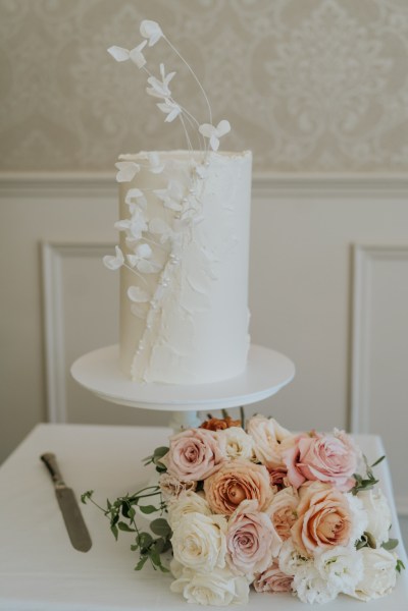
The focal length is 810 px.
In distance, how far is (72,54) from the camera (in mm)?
1936

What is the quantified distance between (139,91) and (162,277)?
0.97m

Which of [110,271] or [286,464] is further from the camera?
[110,271]

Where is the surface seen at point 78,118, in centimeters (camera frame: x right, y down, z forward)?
(-31, -46, 197)

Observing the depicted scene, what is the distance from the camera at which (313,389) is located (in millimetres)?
2027

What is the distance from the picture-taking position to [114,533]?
103cm

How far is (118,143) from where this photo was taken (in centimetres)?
197

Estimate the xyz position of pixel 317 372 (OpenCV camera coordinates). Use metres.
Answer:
(0.29, 0.17, 2.02)

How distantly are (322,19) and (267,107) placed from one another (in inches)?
9.1

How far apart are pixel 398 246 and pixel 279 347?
0.38 meters

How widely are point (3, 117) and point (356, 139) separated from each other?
2.84 feet

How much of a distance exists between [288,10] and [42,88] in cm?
62

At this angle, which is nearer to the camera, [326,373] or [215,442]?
[215,442]

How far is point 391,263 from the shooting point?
1949 millimetres

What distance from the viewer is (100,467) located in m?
1.39

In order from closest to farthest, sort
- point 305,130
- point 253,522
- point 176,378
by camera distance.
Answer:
point 253,522 → point 176,378 → point 305,130

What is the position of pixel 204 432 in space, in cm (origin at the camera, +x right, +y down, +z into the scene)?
(0, 17, 105)

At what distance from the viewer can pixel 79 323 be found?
2074 mm

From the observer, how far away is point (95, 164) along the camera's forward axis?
199cm

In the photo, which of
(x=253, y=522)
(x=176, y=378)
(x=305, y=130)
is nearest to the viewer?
(x=253, y=522)

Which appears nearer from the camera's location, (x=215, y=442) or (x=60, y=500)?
(x=215, y=442)

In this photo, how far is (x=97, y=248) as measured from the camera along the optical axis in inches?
79.7

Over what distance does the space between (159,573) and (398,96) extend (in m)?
1.28
